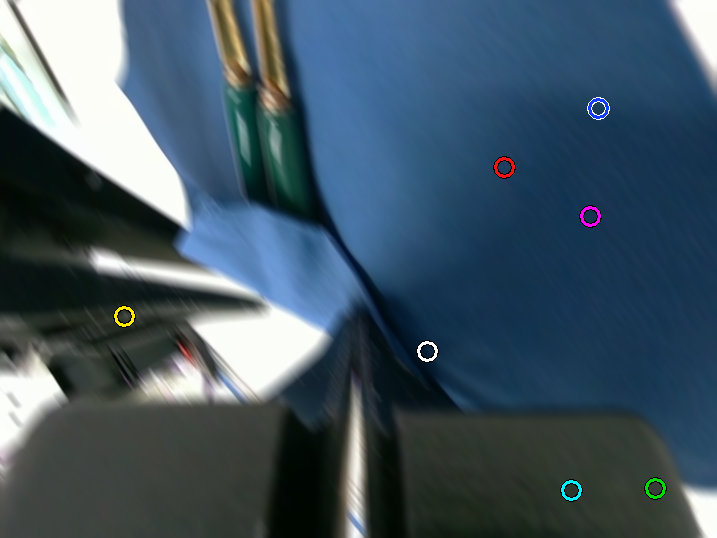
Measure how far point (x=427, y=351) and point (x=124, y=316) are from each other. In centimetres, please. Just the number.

11.3

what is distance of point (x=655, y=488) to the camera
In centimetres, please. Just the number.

3.0

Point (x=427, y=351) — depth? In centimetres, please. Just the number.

13.4

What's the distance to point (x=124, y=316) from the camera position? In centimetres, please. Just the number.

16.3

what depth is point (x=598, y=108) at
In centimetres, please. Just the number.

6.7

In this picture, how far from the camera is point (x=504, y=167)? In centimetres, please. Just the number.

8.4

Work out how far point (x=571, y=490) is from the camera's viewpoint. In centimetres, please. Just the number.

3.0

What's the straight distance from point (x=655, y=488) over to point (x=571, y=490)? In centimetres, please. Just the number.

0.6

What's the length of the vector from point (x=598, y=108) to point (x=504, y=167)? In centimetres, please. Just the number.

2.0

